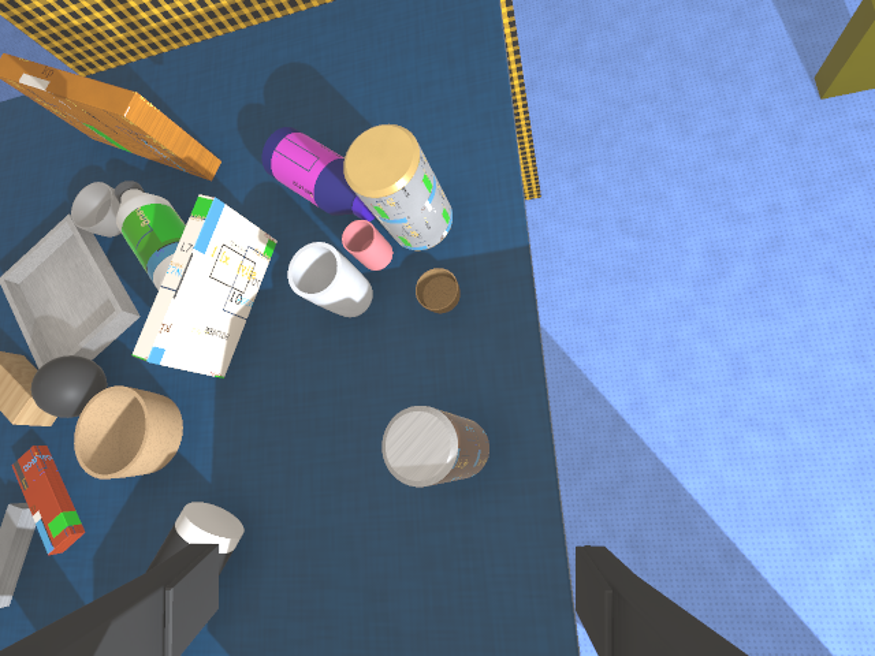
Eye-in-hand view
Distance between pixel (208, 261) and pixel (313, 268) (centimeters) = 10 cm
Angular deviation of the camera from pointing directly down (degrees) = 20 deg
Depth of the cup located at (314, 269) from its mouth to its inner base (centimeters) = 7 cm
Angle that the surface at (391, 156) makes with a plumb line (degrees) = 90 deg
